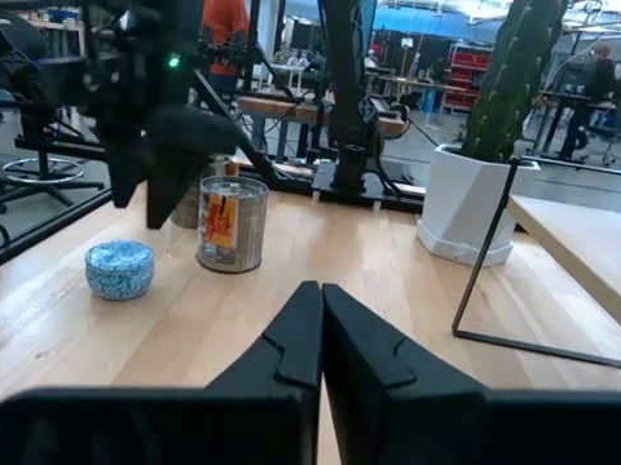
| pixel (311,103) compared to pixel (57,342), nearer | pixel (57,342) |
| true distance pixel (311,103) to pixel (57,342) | 189.8 centimeters |
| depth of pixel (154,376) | 30.6 centimeters |
